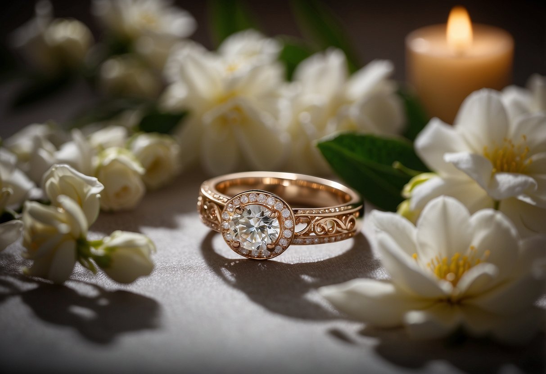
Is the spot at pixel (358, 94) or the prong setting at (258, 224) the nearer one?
the prong setting at (258, 224)

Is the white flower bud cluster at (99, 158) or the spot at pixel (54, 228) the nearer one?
the spot at pixel (54, 228)

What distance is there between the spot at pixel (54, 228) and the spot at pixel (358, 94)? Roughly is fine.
roughly 6 cm

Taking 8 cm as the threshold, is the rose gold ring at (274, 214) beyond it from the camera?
yes

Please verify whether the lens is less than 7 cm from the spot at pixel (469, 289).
no

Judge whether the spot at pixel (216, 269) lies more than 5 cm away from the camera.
yes

